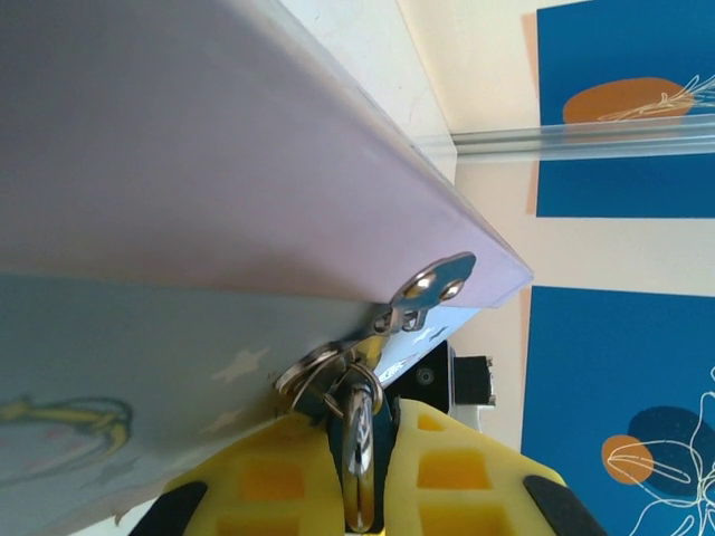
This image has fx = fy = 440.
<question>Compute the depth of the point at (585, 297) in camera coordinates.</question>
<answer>64.4cm</answer>
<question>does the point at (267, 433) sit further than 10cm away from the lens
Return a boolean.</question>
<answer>false</answer>
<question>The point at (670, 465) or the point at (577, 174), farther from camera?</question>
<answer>the point at (577, 174)</answer>
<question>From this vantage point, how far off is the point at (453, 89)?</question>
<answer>62.9cm</answer>
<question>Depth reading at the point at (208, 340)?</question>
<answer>6.2cm</answer>
